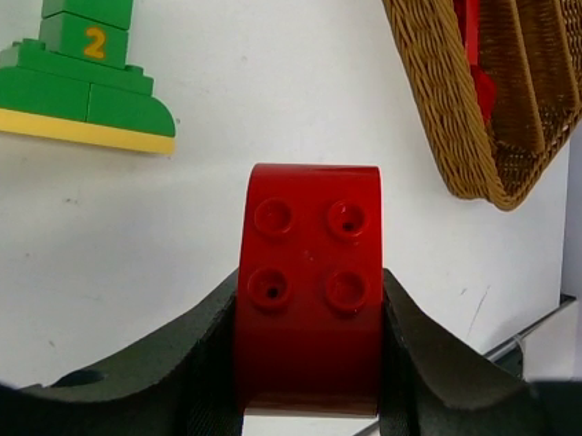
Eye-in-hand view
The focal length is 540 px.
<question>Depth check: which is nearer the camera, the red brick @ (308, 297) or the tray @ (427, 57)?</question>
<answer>the red brick</answer>
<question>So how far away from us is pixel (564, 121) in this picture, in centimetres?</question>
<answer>55.5 cm</answer>
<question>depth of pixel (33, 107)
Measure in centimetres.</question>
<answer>24.4 cm</answer>
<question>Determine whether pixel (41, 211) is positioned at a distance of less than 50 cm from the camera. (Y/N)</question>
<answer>Y</answer>
